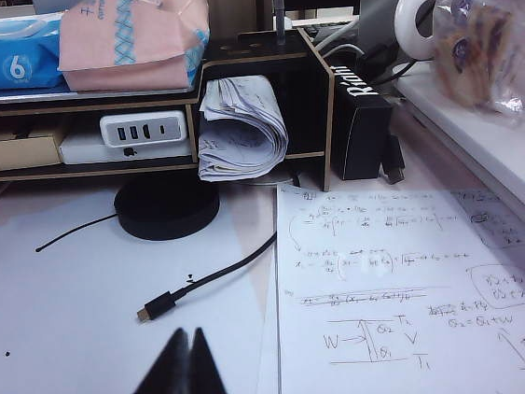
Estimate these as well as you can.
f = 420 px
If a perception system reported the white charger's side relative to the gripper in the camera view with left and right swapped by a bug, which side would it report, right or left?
right
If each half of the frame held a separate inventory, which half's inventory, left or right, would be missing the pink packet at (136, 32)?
right
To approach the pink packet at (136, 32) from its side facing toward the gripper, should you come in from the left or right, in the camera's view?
right
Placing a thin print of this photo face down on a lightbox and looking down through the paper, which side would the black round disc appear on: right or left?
right
